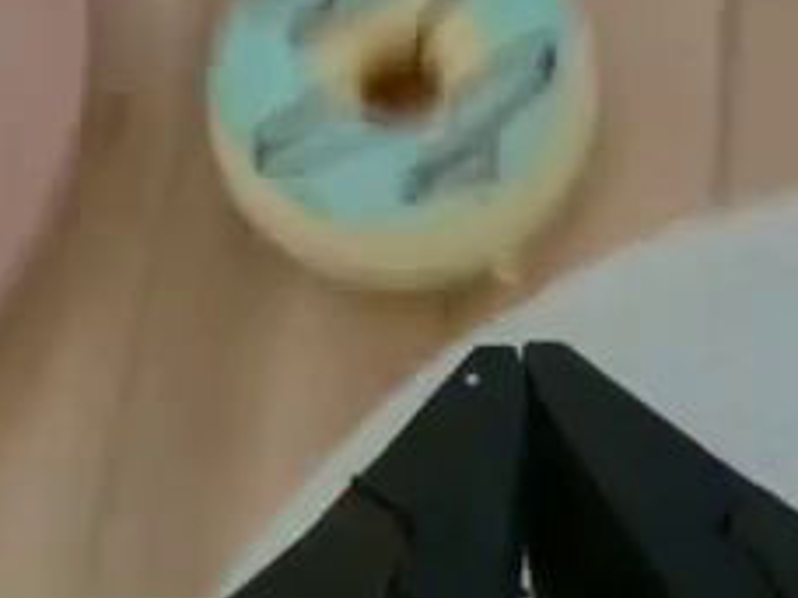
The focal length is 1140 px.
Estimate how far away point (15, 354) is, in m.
0.243
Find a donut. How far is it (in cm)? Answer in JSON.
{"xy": [404, 57], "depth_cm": 23.3}
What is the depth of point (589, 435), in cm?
8.4
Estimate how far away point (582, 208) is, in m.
0.244
